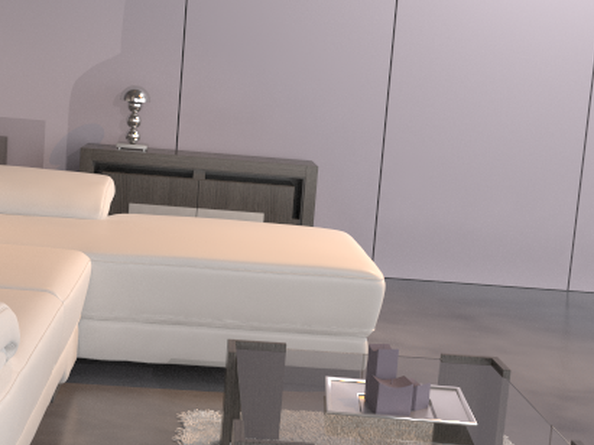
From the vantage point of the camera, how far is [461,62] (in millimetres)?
6238

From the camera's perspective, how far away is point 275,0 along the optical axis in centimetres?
614

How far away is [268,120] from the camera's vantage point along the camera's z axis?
6209 mm

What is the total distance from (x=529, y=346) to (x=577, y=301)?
1277mm

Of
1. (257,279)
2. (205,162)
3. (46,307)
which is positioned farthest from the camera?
(205,162)

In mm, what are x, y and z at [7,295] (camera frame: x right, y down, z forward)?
(-663, 168, 2941)

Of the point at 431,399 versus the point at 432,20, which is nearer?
the point at 431,399

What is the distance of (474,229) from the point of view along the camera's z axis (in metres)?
6.34

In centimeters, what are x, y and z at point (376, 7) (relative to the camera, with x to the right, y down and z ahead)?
(38, -103, 618)

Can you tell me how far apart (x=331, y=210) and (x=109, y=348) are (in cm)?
258

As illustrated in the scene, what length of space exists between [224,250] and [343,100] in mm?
2447

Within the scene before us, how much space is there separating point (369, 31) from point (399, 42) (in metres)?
0.16

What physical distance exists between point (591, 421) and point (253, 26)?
2.98 m

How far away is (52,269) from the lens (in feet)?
11.0

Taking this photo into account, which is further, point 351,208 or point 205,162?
point 351,208

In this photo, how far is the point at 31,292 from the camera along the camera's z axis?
3.02m

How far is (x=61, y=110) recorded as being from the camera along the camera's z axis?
614 centimetres

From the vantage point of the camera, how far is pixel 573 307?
594 cm

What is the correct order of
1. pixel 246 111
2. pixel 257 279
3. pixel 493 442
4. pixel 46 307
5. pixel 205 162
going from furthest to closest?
pixel 246 111 → pixel 205 162 → pixel 257 279 → pixel 46 307 → pixel 493 442

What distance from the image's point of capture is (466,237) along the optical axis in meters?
6.34

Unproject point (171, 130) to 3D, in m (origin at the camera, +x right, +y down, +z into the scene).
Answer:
(-0.60, -0.44, 6.19)

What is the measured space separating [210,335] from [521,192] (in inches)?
113
